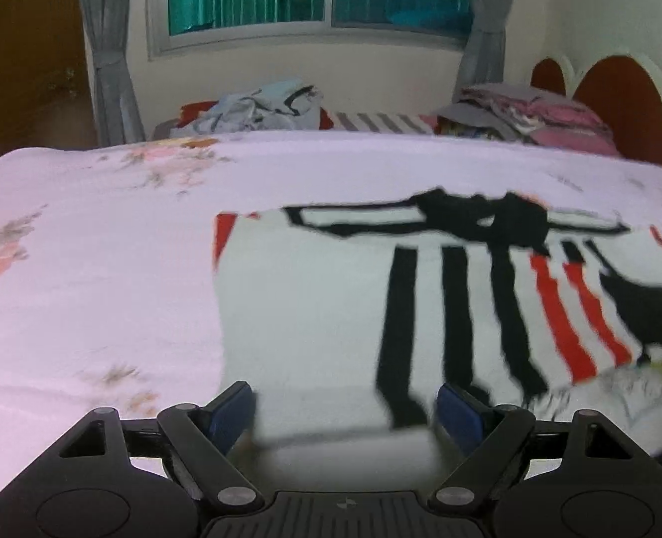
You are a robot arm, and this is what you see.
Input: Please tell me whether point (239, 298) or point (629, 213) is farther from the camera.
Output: point (629, 213)
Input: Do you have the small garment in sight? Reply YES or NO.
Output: YES
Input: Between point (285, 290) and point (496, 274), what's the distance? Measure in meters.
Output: about 0.153 m
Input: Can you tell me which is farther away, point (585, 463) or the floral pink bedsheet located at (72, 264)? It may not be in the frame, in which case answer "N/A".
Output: the floral pink bedsheet located at (72, 264)
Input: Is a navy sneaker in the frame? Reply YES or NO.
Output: NO
